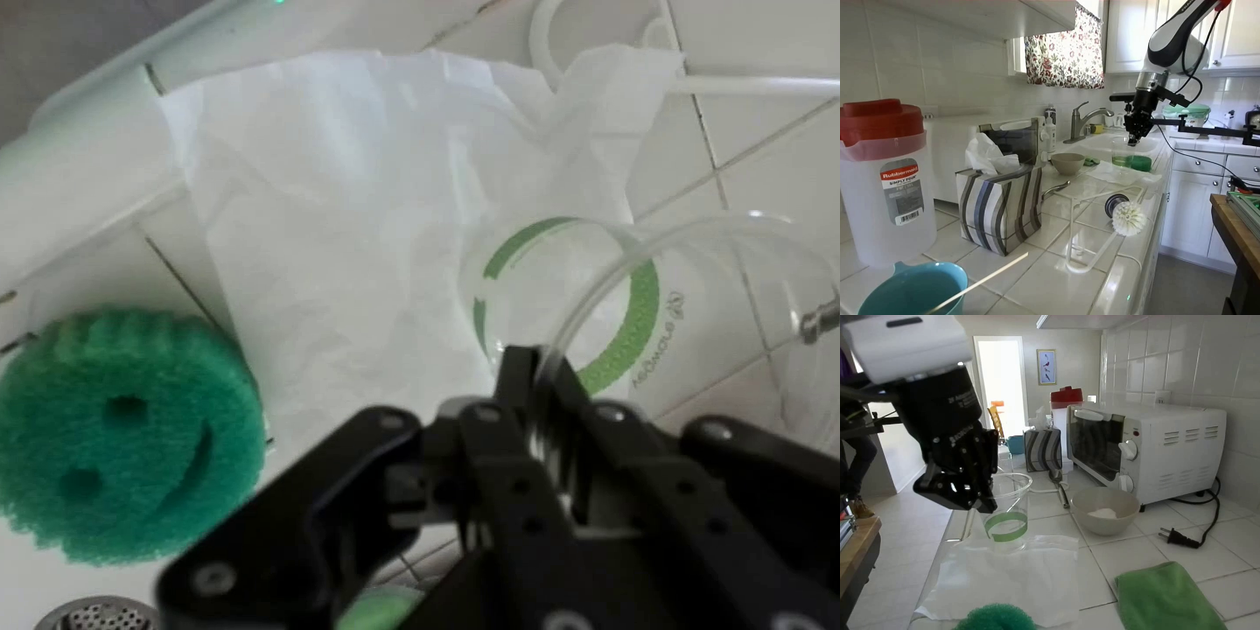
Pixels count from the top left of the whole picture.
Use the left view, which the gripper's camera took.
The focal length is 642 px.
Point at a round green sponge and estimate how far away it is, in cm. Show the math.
Position in the image: (121, 446)
Opposite edges: (102, 307), (131, 562)
Size in pixels = √((131 − 102)² + (562 − 307)²) = 257 px
Physical size ≈ 10.0 cm
Distance from the camera = focal length × physical size ÷ size in pixels = 642 × 10.0 ÷ 257 = 25.0 cm
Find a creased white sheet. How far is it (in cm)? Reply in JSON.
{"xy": [342, 202], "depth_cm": 25.5}
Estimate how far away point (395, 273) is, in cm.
25.8
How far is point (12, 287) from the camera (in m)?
0.240
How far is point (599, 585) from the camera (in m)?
0.076
